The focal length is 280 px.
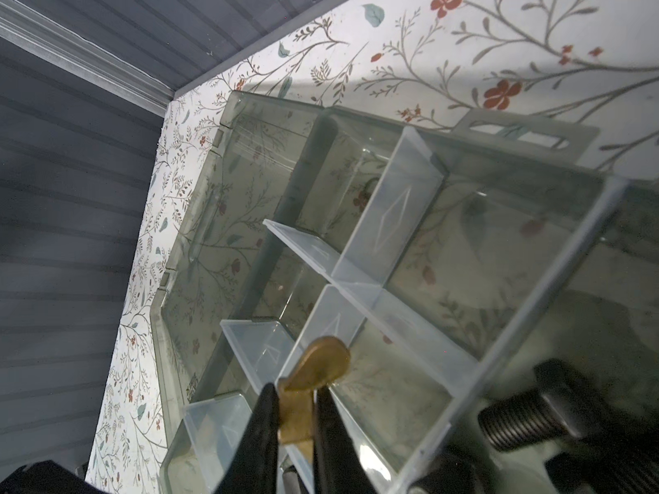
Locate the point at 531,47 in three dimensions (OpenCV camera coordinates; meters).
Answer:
(0.101, -0.094, 0.151)

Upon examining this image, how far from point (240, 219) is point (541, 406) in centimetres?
25.6

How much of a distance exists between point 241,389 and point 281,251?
126 millimetres

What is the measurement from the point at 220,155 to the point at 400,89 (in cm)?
22.2

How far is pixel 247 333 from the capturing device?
0.608 ft

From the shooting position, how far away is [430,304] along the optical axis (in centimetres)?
15.9

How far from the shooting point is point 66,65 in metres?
0.417

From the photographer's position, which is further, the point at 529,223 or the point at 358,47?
the point at 358,47

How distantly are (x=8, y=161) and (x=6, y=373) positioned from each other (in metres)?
0.338

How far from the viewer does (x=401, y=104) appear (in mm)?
190

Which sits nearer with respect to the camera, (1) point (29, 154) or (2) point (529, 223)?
(2) point (529, 223)

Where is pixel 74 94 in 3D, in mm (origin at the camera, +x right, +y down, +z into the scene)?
(-453, -255, 436)

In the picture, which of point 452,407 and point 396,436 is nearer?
point 452,407

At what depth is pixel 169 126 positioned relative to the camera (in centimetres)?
46.1

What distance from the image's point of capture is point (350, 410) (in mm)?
177

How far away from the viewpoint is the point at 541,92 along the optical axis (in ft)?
0.478

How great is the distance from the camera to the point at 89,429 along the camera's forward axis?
52.4 centimetres

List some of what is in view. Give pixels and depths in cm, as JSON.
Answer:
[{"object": "brass wing nut", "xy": [318, 359], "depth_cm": 8.8}]
